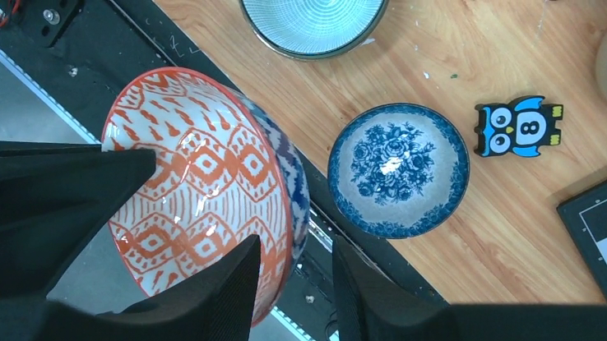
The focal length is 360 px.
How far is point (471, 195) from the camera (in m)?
0.357
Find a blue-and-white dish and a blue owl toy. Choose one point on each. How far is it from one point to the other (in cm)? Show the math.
Blue-and-white dish: pixel (398, 170), depth: about 34.9 cm
Blue owl toy: pixel (516, 127), depth: about 31.6 cm
Gap in the image plane: about 10.5 cm
Depth gap = 34.9 - 31.6 = 3.3 cm
Total distance = sqrt(gap in the image plane^2 + depth gap^2) = sqrt(10.5^2 + 3.3^2) = 11.0 cm
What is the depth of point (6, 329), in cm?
3.2
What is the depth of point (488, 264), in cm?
37.5
